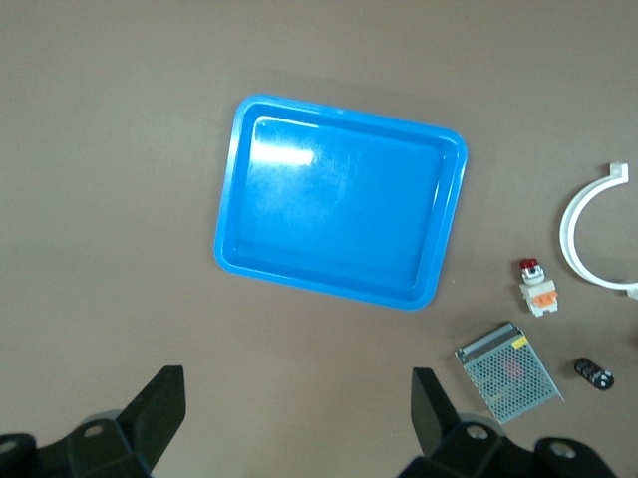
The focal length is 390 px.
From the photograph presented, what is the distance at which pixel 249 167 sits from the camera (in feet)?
1.922

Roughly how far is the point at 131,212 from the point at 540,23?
664mm

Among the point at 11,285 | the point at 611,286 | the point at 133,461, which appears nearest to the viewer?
the point at 133,461

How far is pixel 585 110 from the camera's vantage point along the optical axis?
1.788ft

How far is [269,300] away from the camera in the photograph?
0.611 meters

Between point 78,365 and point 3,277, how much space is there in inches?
7.53

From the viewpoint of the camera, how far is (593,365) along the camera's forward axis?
56.5 cm

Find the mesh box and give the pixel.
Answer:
(509, 371)

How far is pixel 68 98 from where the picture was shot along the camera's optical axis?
0.592 m

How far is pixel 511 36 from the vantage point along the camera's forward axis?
1.768ft

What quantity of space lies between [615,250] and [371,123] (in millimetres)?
407

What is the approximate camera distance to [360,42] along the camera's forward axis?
0.554 meters

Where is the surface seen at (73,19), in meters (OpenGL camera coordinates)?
(-0.374, 0.337, -0.576)

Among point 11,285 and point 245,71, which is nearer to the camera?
point 245,71

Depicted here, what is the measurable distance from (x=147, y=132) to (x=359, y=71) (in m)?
0.334

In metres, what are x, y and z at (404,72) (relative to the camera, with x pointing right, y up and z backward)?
(0.118, 0.247, -0.555)

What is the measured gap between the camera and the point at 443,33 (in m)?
0.545

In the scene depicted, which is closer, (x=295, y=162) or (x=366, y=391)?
(x=295, y=162)
